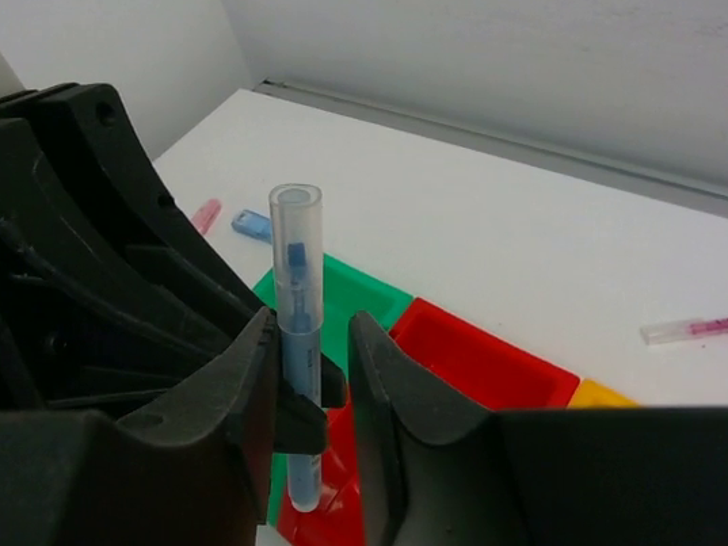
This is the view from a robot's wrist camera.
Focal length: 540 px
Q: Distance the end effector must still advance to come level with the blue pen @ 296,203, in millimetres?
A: Something like 5 mm.
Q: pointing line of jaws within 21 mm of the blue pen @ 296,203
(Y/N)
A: N
